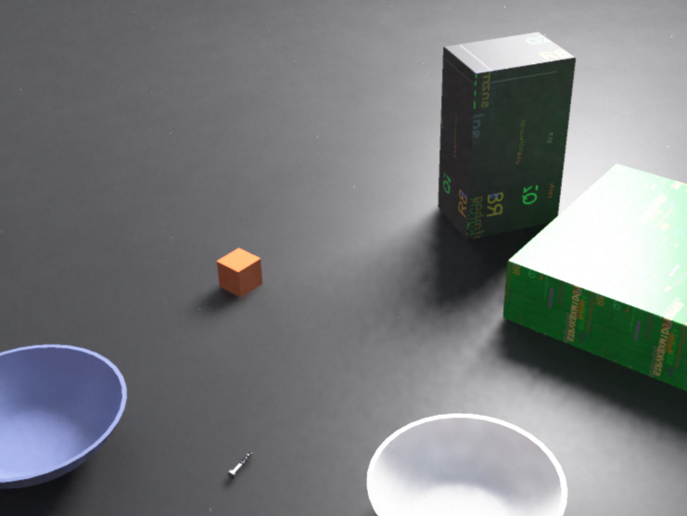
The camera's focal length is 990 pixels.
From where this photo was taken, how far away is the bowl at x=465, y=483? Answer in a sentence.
It's roughly 63.7 centimetres from the lens.

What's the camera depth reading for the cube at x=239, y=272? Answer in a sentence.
Its depth is about 81.0 centimetres.

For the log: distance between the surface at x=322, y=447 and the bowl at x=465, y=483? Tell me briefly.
Roughly 10.1 centimetres.

